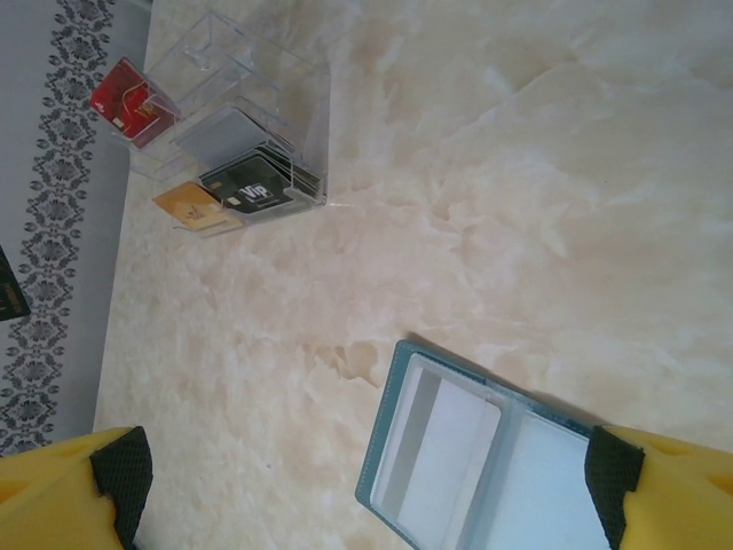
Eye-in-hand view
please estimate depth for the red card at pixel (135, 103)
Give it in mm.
Somewhere near 364 mm.
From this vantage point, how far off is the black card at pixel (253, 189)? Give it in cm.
I'd say 34.5 cm.
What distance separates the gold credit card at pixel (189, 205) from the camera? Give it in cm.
Roughly 40.9 cm.
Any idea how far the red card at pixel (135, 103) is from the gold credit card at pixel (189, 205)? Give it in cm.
Around 9.2 cm.
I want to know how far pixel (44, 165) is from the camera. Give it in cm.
Roughly 63.5 cm from the viewpoint.
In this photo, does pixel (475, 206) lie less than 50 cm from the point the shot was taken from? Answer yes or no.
Yes
